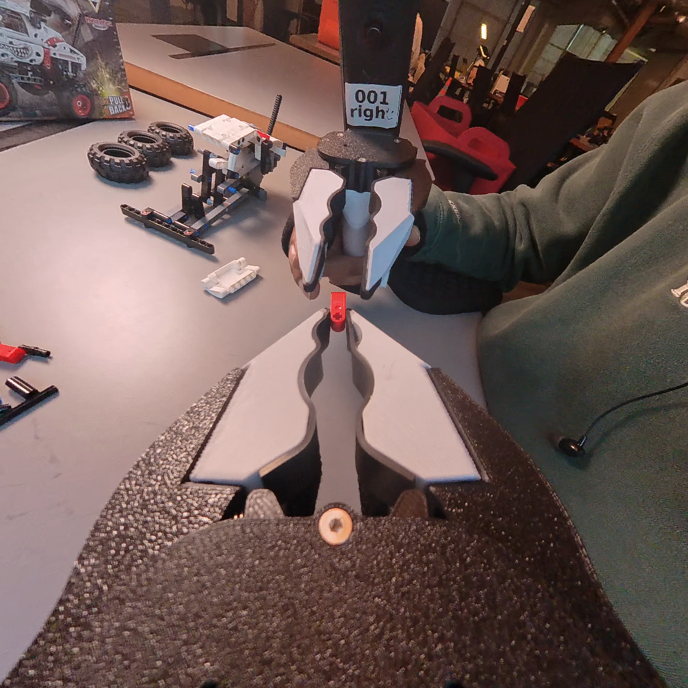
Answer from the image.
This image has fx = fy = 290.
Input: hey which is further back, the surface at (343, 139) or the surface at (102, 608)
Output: surface at (343, 139)
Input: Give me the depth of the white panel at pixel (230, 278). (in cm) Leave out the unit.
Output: 28.8
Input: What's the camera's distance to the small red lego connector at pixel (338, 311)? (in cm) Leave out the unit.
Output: 13.9
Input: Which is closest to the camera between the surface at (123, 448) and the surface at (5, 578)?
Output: surface at (5, 578)
